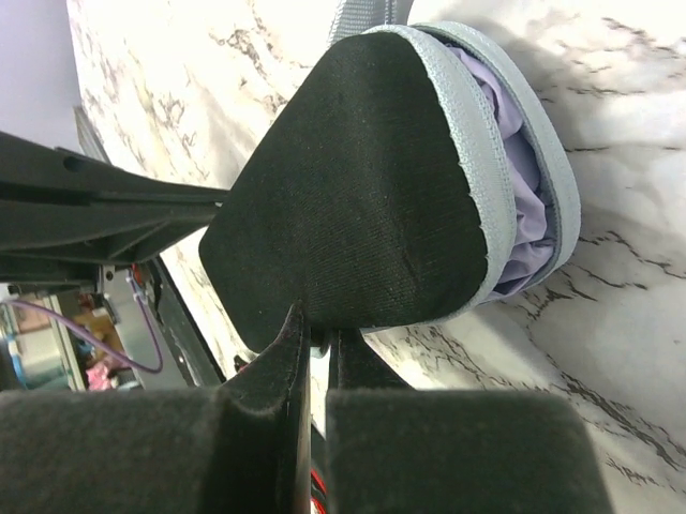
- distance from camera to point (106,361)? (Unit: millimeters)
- Somewhere near 2116 mm.
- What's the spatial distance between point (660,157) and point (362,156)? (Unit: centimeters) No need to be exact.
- Straight line: 7 cm.
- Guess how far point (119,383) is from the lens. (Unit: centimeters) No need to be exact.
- About 205 cm.
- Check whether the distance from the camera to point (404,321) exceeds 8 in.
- No
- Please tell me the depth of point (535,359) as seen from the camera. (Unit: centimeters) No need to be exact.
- The camera is 14 cm from point (535,359).
